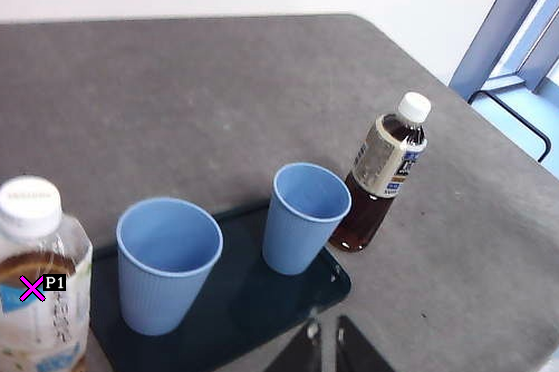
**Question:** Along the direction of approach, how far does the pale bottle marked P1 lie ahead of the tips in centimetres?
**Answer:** In the pointing direction, the distance still to close between the jaws and the pale bottle marked P1 is 15.9 cm.

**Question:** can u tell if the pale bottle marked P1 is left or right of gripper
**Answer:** Measured against the claw, the pale bottle marked P1 lies left.

